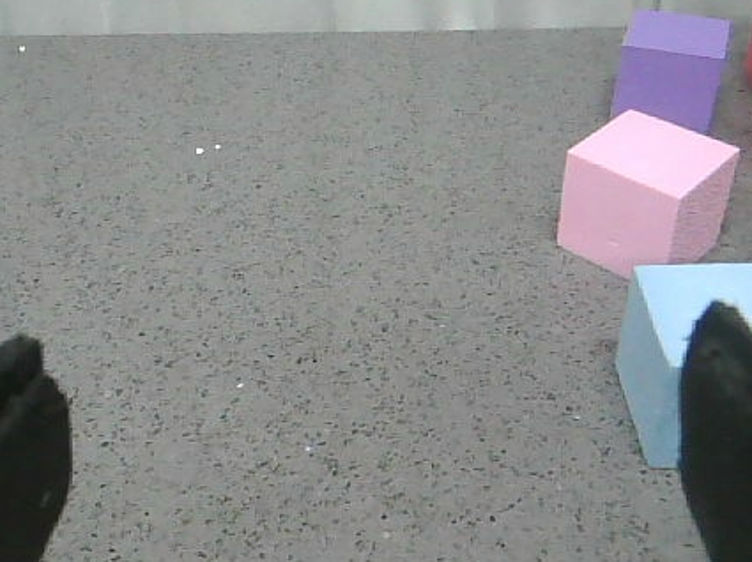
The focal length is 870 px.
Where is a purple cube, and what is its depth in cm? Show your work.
Position in the image: (671, 64)
Endpoints: (621, 60), (721, 77)
Apparent size = √((721 − 621)² + (77 − 60)²) = 101 px
Actual size ≈ 5.9 cm
Distance from the camera = focal length × actual size / apparent size = 870 × 5.9 / 101 = 50.8 cm
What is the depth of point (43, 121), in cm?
59.0
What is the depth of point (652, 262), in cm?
42.9
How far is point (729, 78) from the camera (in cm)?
62.8
